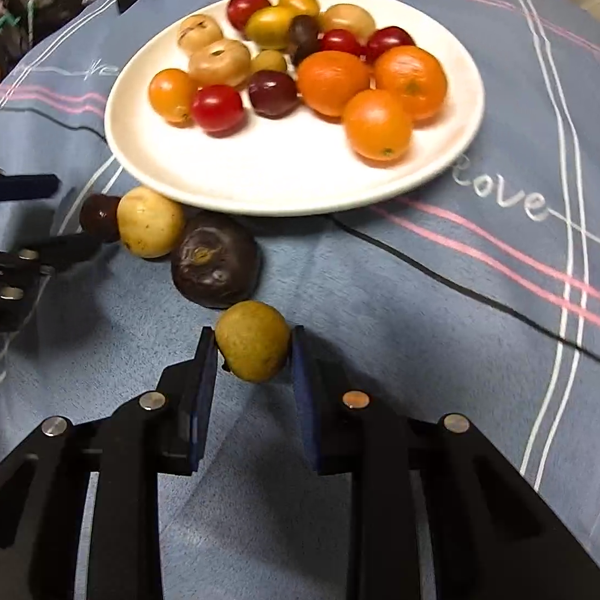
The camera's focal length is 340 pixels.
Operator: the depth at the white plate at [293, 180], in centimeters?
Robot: That's 17.9 centimeters.
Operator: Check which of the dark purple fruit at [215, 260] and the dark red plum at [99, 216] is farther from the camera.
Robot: The dark red plum is the farther one.
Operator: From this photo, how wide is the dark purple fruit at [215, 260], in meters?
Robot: About 0.043 meters, judging by the image.
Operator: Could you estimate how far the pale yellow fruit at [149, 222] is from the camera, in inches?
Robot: About 6.4 inches from the camera.
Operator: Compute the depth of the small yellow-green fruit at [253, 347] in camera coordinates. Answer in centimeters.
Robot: Close to 10.9 centimeters.
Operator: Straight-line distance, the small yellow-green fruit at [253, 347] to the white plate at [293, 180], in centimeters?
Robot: I'd say 10.1 centimeters.
